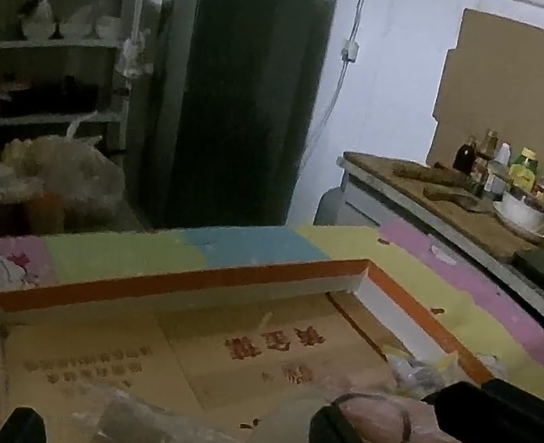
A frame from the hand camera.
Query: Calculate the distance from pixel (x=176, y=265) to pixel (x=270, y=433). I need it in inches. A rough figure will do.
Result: Approx. 8 inches
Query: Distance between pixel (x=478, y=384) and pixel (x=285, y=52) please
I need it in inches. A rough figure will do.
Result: Approx. 74 inches
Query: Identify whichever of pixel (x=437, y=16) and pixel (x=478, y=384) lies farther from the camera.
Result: Pixel (x=437, y=16)
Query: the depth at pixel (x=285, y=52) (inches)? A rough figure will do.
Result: Approx. 75 inches
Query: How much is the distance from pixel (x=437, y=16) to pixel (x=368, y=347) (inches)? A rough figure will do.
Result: Approx. 66 inches
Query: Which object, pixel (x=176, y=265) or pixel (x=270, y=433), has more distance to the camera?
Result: Pixel (x=176, y=265)
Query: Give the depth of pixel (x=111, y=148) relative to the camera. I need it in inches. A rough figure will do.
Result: Approx. 75 inches
